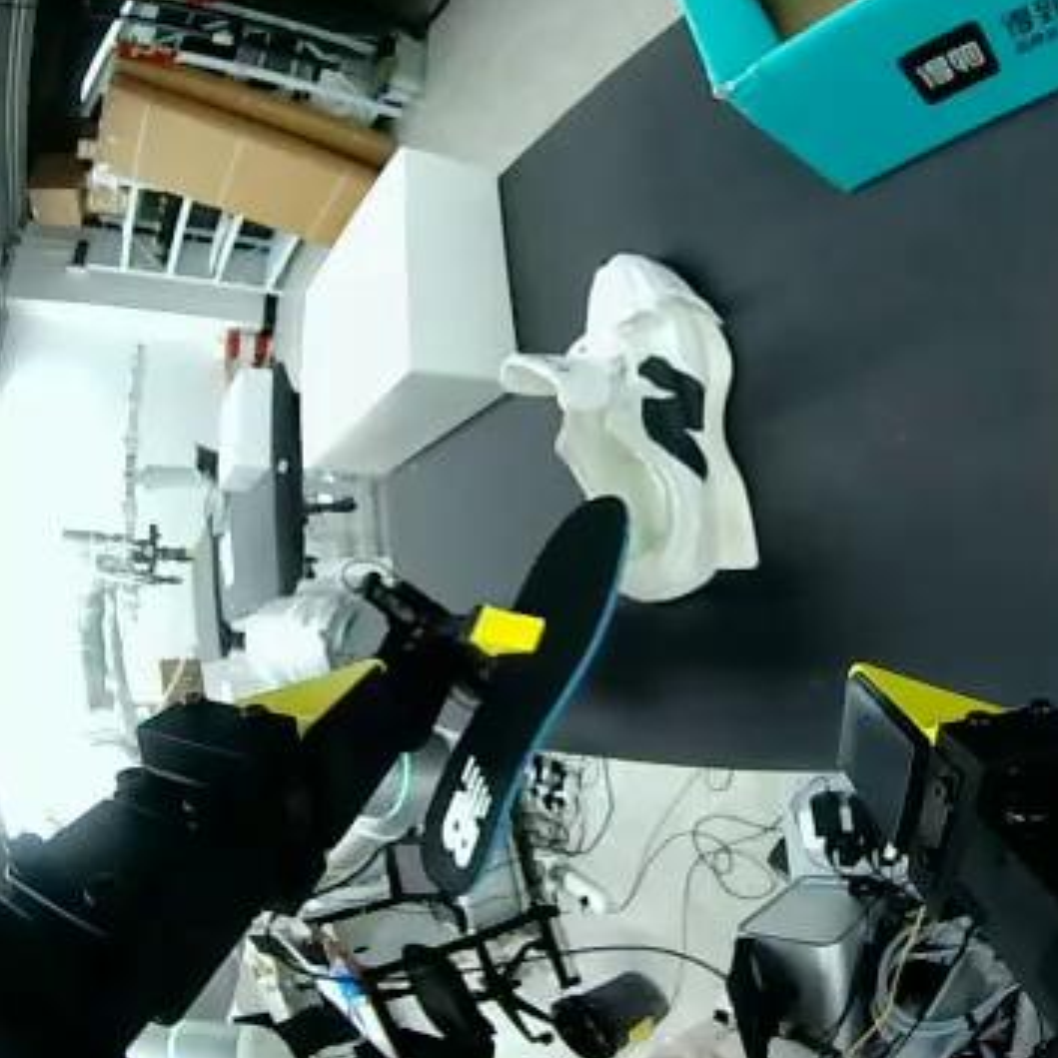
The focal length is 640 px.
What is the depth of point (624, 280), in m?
0.514
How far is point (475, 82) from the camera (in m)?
2.486
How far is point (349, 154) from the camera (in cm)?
302.4
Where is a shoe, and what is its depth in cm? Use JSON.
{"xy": [639, 388], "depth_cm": 45.5}
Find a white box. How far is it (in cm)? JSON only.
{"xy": [409, 301], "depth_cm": 61.7}
